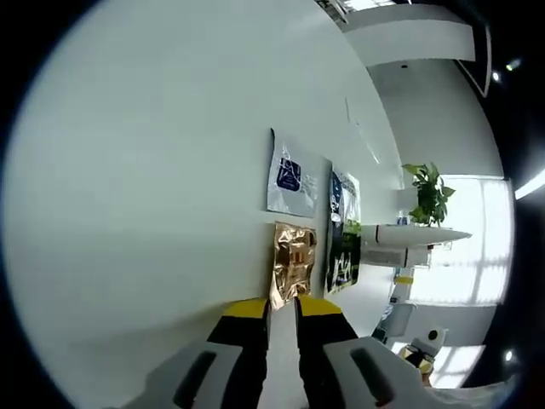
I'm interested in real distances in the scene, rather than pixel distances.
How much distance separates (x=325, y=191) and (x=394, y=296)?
2461 millimetres

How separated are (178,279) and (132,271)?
1.00 inches

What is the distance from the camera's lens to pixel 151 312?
64 mm

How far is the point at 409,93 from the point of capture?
1.749 m

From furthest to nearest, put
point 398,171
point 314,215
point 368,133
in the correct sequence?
point 398,171 → point 368,133 → point 314,215

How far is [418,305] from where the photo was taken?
1626 mm

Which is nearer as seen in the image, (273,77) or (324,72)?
(273,77)

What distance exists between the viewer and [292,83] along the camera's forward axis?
0.147 meters

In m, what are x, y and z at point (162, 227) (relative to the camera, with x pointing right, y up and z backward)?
(-0.057, -0.005, -0.073)

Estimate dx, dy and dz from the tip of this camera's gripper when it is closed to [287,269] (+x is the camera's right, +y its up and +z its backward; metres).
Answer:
(0.008, 0.010, -0.008)

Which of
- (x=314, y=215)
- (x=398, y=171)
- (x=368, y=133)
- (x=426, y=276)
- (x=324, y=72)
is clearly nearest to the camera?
(x=314, y=215)

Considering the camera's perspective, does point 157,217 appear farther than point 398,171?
No

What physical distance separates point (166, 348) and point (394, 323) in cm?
232.6

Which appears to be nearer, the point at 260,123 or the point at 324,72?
the point at 260,123

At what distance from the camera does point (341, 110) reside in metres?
0.238

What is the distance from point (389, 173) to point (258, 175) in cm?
66.3

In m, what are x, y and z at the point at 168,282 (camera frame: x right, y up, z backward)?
(-0.057, -0.034, -0.074)

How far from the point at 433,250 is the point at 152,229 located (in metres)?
0.306

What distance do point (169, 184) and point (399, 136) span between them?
279.6cm

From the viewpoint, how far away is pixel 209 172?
92 millimetres

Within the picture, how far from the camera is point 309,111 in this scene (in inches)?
6.59

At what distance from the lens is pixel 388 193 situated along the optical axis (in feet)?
1.789

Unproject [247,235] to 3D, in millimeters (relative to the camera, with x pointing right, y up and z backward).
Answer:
(-21, -12, -113)

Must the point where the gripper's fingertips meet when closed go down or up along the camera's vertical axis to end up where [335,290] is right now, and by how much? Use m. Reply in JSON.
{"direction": "down", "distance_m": 0.040}

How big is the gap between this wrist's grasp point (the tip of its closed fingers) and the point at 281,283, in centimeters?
0.5

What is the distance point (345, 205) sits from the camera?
210 mm

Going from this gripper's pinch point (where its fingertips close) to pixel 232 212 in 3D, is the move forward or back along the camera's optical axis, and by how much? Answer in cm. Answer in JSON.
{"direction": "back", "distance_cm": 2.0}
